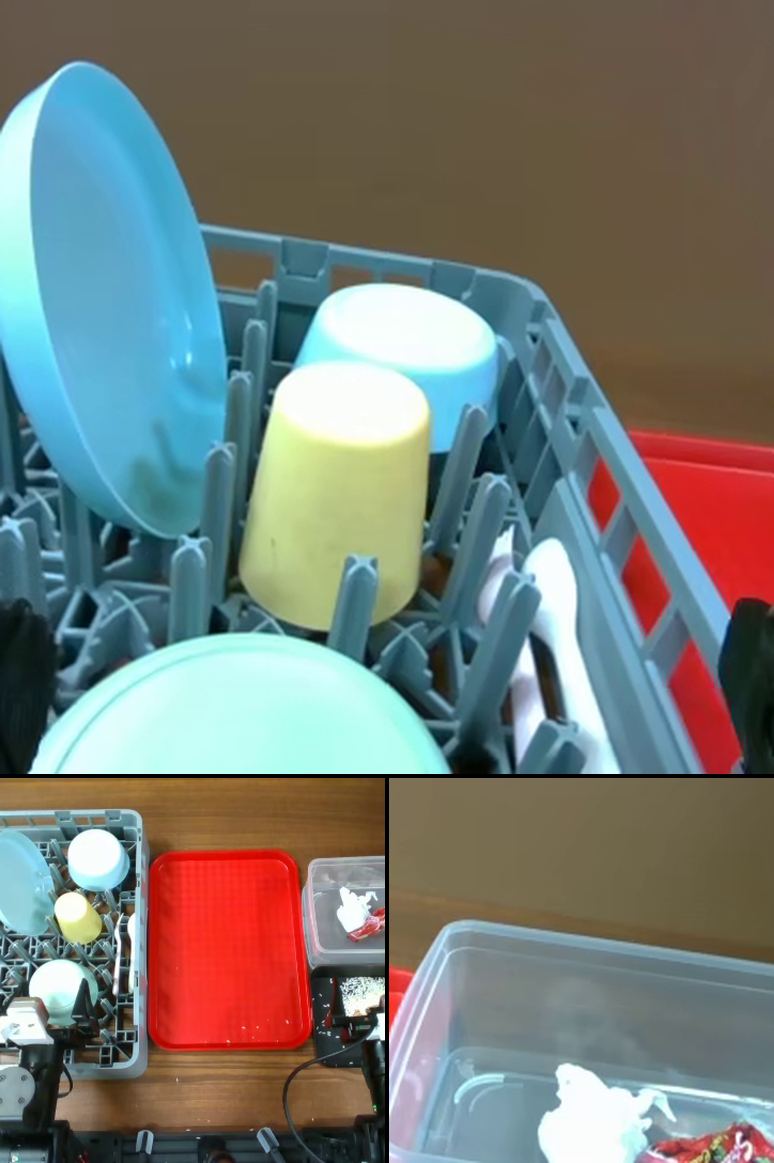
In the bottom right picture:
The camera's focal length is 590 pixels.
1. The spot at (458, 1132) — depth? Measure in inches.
~13.1 inches
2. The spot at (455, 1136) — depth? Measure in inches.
~13.0 inches
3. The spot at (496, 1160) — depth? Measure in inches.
~12.7 inches
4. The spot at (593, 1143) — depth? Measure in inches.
~12.4 inches
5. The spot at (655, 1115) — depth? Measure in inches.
~14.5 inches
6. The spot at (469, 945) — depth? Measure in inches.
~13.1 inches
